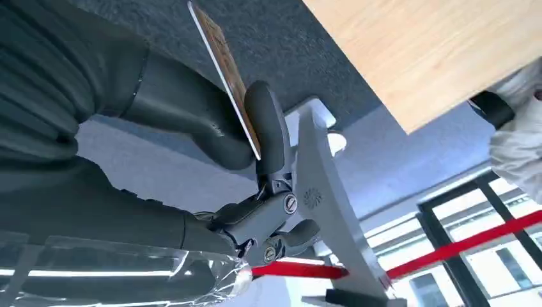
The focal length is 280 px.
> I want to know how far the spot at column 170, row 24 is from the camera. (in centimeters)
100.7 cm
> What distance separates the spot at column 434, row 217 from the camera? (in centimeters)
314.4 cm
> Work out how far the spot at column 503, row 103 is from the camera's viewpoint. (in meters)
0.737 m
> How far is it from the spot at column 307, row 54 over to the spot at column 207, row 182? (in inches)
43.7 in
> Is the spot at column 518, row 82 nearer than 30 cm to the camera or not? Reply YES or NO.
NO
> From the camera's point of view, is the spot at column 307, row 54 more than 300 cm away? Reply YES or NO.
NO
